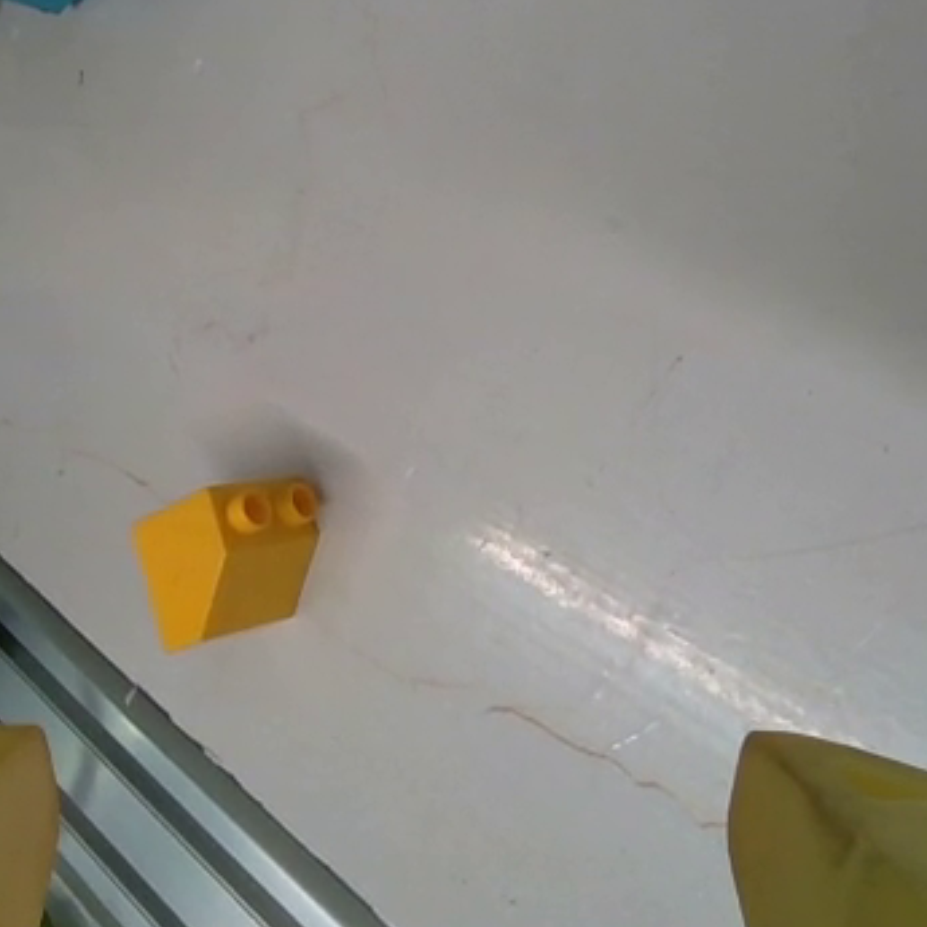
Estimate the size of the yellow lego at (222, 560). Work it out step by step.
Real size ≈ 4.1 cm
Edges: (146, 582), (317, 535)
Size in the image = √((317 - 146)² + (582 - 535)²) = 177 px
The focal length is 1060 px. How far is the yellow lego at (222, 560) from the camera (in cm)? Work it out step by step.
Distance = focal length × real size / size in the image = 1060 × 4.1 / 177 = 24.6 cm
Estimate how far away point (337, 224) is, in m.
0.250
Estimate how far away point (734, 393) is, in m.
0.193
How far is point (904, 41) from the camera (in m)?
0.175
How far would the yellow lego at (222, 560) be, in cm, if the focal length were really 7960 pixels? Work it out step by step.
Distance = focal length × real size / size in the image = 7960 × 4.1 / 177 = 184.4 cm
